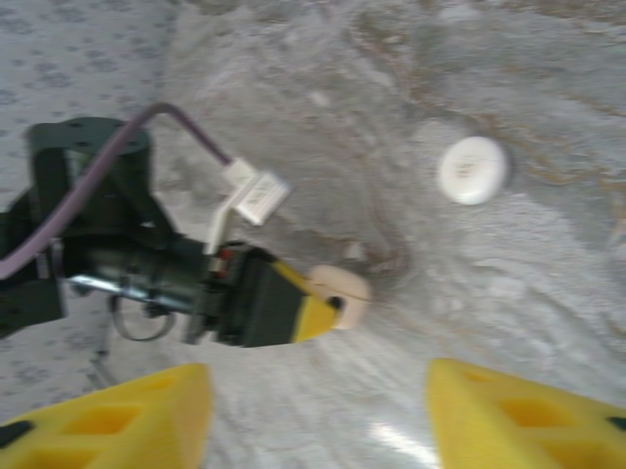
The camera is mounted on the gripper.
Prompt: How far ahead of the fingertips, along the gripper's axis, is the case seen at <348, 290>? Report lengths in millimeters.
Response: approximately 170 mm

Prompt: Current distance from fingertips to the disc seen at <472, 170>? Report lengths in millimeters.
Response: approximately 221 mm

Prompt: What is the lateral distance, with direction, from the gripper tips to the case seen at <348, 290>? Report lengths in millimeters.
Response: right 23 mm

